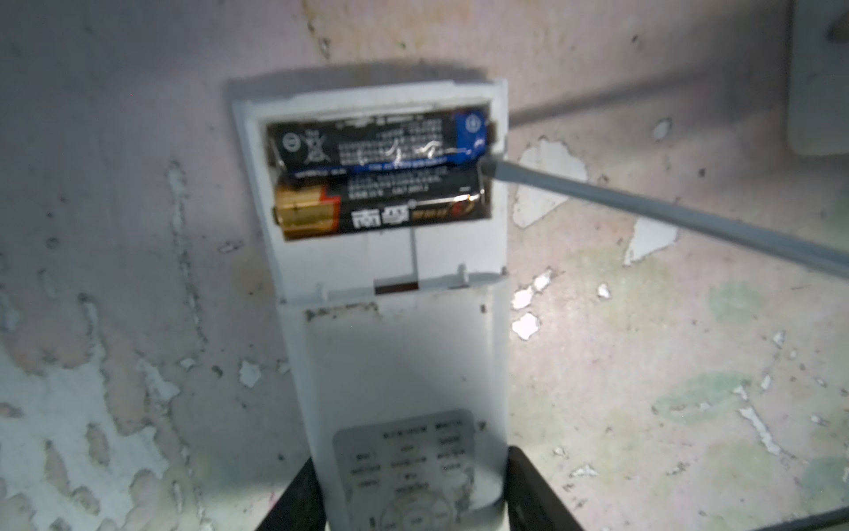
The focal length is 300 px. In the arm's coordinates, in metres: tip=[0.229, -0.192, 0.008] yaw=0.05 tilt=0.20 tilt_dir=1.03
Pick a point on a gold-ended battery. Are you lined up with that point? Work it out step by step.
Gold-ended battery: at (381, 206)
Going straight down, the gripper lands at: (410, 462)
Gap right in the picture ≈ -0.007 m
Gap up in the picture ≈ 0.073 m
Picture right, in the arm's axes = (cos(yaw), sin(yaw)) = (cos(0.05), sin(0.05)) = (0.999, 0.050)
Picture up, in the arm's axes = (-sin(yaw), cos(yaw)) = (-0.050, 0.999)
Move = gap right × picture right + gap up × picture up = -0.007 × (0.999, 0.050) + 0.073 × (-0.050, 0.999) = (-0.011, 0.073) m
New position = tip + move = (0.229, -0.192) + (-0.011, 0.073) = (0.218, -0.119) m
Length of the move = √((-0.011)² + 0.073²) = 0.074 m
Lined up (within 0.02 m)? 0.074 ≥ 0.02, so no
